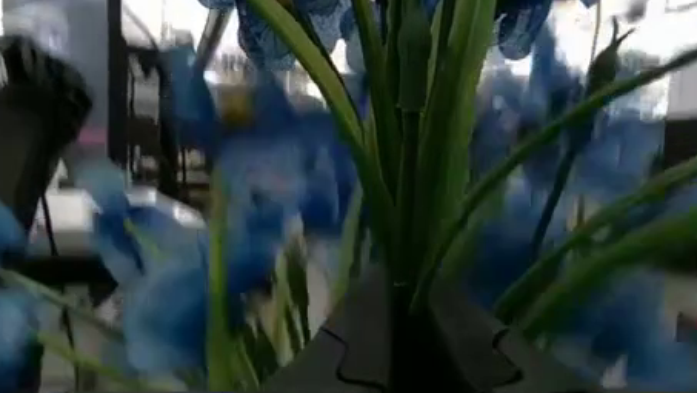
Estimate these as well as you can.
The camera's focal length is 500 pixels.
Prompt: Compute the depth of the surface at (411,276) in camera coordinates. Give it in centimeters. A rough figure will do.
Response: 10 centimeters.

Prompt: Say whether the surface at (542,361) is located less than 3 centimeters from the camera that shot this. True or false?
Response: false

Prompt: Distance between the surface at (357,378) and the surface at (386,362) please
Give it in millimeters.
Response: Straight line: 6 millimeters.

